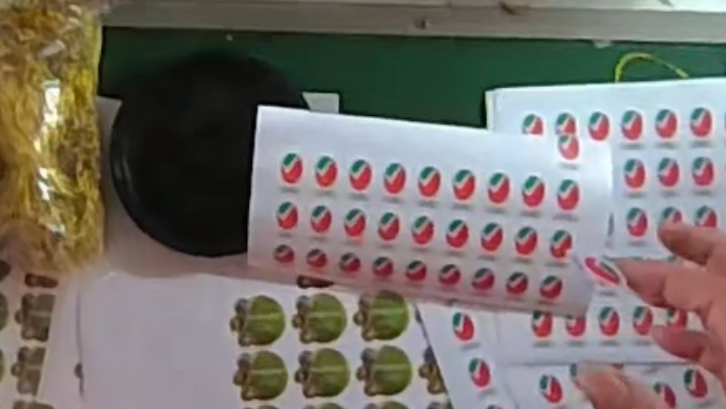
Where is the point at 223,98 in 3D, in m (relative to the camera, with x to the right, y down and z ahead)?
(-0.093, -0.070, 0.642)

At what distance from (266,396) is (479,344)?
150 millimetres

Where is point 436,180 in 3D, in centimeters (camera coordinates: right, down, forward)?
(4.6, -1.6, 63.1)

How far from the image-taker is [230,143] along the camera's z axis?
64.8 cm

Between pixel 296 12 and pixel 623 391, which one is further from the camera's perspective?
pixel 296 12

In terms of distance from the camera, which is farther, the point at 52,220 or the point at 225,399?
the point at 225,399

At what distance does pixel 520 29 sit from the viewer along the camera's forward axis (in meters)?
0.684

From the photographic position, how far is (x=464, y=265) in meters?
0.651

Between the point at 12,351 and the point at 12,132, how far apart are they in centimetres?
16.6

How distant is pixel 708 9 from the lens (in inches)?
27.05

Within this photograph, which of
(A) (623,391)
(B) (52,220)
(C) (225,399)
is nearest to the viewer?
(A) (623,391)

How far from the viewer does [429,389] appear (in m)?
0.683

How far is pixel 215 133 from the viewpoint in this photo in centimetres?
64.3

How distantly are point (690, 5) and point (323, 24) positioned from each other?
251mm

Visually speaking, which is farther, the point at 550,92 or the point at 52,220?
the point at 550,92

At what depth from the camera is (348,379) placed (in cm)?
68.0

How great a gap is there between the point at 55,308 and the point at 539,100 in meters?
0.366

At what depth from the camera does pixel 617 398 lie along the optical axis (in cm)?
37.7

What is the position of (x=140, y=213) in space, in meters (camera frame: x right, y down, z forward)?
(-0.152, 0.006, 0.655)

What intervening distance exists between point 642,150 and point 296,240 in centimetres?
24.5

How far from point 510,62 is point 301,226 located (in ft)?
0.617

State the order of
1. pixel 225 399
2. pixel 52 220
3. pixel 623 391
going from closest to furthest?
1. pixel 623 391
2. pixel 52 220
3. pixel 225 399

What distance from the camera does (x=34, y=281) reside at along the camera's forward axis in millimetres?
671
